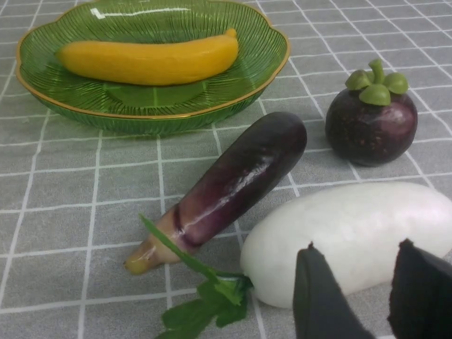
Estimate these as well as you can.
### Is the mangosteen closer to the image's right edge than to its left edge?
yes

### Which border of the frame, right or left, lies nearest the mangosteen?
right

